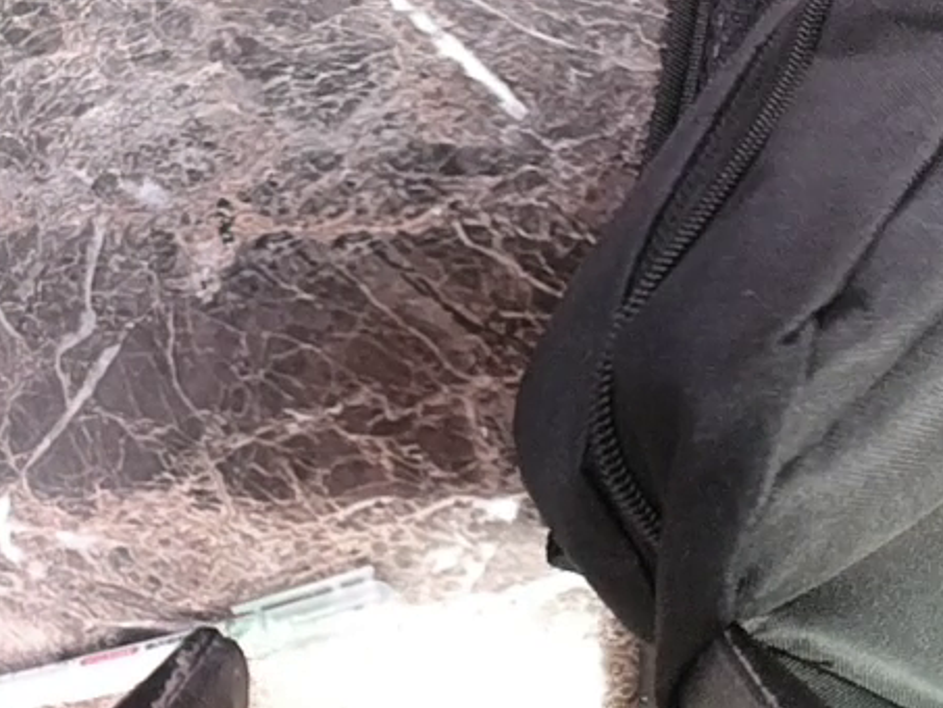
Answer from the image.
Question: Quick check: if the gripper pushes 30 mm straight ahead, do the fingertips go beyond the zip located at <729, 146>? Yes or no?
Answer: No.

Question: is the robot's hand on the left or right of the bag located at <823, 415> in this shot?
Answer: Left.

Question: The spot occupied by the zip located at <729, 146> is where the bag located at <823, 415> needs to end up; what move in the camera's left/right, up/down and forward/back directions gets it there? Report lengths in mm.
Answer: Left 3 mm / up 42 mm / forward 27 mm.

